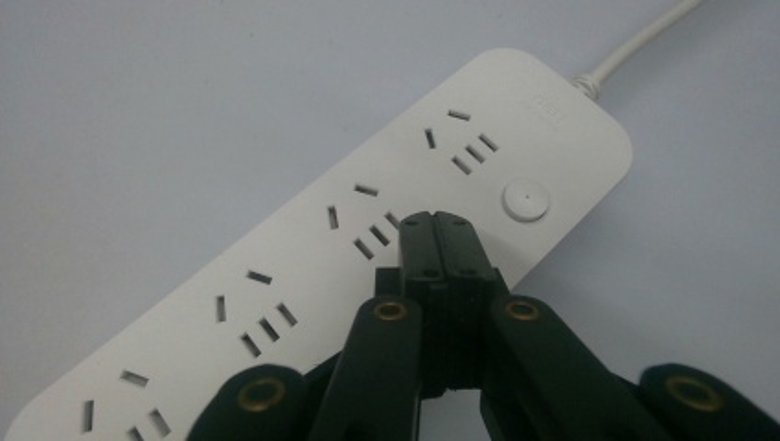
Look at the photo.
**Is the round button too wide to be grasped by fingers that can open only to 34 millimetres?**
no

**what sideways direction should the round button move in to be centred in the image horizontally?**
left

